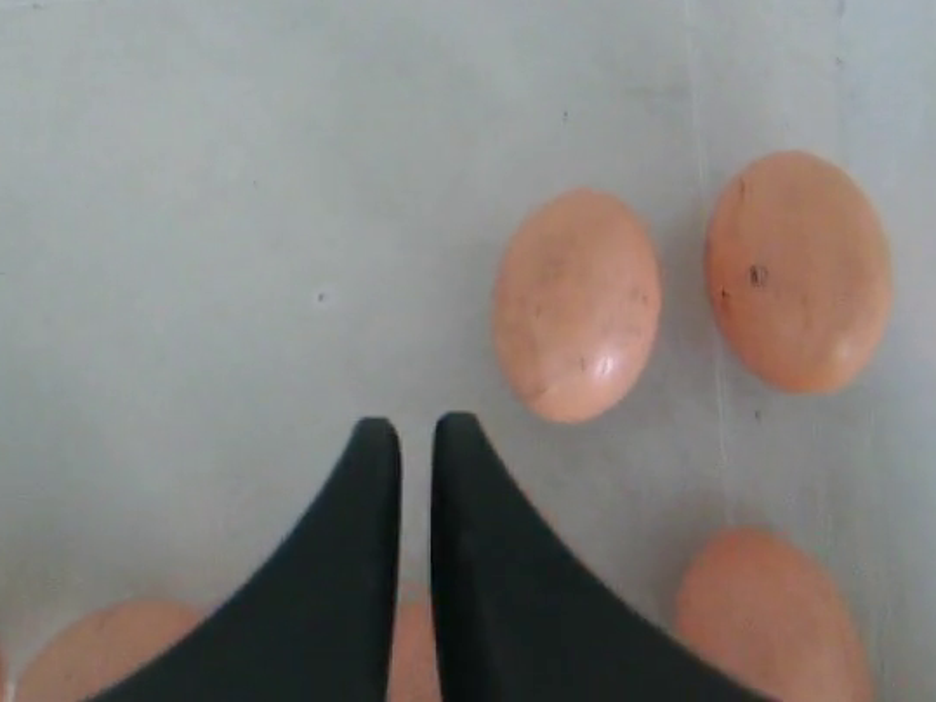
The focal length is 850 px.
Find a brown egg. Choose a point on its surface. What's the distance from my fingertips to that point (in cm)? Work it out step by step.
Where the fingertips would meet: at (415, 475), depth ≈ 12.0 cm
Brown egg: at (797, 266), depth ≈ 20.5 cm
Forward = object depth - fingertip depth = 20.5 - 12.0 = 8.5 cm
Right of the fingertips ≈ 9.1 cm
Down from the fingertips ≈ -2.7 cm
Total distance = sqrt(forward^2 + right^2 + down^2) = sqrt(8.5^2 + 9.1^2 + (-2.7)^2) = 12.7 cm
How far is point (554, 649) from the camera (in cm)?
6.7
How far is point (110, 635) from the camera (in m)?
0.229
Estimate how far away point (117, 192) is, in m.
0.273
